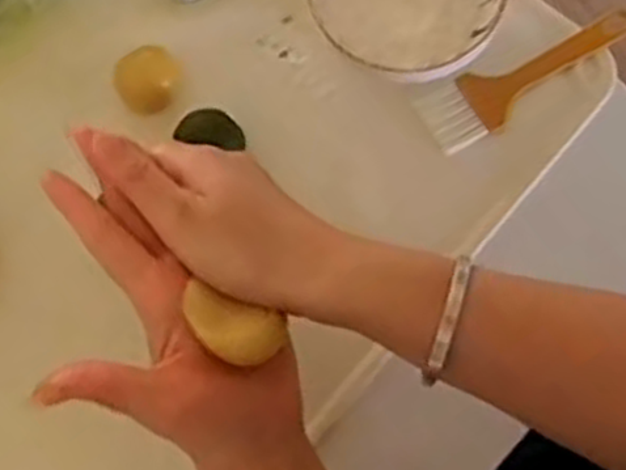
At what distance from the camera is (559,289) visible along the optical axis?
427 mm

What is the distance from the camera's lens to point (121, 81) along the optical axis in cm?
57.5

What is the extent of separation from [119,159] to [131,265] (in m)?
0.050

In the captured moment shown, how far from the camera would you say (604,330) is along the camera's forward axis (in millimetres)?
420

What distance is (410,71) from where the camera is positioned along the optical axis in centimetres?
53.5

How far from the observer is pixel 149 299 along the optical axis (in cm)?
44.5

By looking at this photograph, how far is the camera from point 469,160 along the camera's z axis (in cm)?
56.7

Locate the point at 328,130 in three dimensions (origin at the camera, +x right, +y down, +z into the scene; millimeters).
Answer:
(9, -64, 577)

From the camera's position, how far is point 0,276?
1.897ft

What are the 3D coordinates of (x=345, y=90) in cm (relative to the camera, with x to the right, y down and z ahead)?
(1.9, -8.7, 57.5)

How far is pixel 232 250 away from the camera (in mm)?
434

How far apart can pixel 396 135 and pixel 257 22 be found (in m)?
0.117

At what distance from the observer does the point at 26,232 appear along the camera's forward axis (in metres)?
0.582

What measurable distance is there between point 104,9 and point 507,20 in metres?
0.252

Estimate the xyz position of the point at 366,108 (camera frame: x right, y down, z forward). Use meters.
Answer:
(0.032, -0.077, 0.573)
